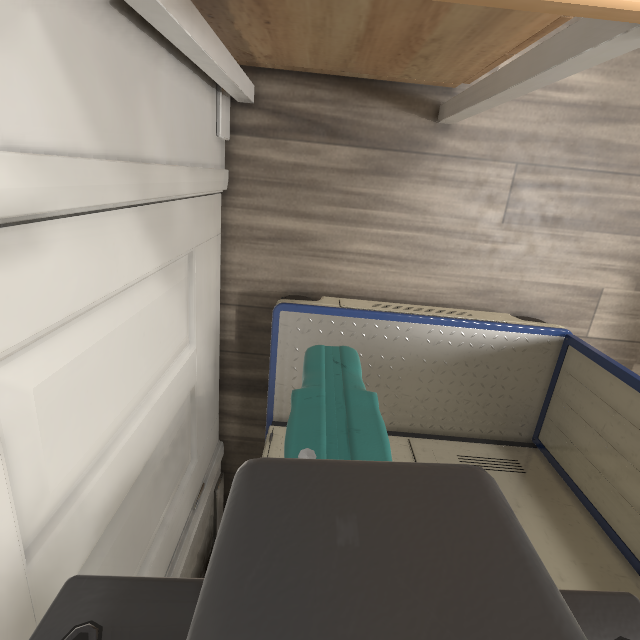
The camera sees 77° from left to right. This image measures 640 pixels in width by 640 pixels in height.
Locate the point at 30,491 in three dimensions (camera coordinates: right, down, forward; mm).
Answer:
(-300, 178, 415)

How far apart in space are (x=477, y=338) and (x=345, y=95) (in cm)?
69.2

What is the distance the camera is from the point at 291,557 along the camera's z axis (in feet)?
0.117

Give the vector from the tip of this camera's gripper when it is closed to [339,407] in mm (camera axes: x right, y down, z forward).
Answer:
(1, 8, -48)

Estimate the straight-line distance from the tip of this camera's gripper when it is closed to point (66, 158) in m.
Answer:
0.374

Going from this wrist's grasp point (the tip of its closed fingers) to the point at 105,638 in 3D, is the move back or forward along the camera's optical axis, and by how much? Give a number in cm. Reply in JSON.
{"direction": "back", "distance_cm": 11.9}

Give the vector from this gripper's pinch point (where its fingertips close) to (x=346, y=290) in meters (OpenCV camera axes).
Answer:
(0.072, -0.103, 0.985)

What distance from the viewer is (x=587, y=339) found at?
119.8 centimetres

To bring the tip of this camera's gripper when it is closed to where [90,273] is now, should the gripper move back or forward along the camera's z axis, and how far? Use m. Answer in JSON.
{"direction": "forward", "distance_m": 0.306}

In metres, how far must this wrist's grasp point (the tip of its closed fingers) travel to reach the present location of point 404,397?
0.965

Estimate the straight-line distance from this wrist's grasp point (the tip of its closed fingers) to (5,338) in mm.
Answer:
334

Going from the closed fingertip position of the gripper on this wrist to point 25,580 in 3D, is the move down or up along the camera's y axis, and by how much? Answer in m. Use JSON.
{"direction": "down", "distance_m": 0.246}

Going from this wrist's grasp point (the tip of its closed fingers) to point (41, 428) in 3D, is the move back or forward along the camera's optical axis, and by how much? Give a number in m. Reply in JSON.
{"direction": "forward", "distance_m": 0.248}

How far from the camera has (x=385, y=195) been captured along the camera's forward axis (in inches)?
41.89

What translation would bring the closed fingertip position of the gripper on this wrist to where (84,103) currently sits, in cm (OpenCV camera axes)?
(-25.3, -24.7, 25.4)

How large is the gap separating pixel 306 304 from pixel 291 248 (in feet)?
0.637

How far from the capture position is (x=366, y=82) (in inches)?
38.43

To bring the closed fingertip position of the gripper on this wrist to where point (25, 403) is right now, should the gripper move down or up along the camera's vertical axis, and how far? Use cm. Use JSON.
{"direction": "down", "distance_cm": 6.3}

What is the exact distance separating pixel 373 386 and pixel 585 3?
0.877 metres

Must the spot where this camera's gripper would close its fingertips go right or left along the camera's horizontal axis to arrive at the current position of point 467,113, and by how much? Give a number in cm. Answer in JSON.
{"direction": "right", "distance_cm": 30.8}
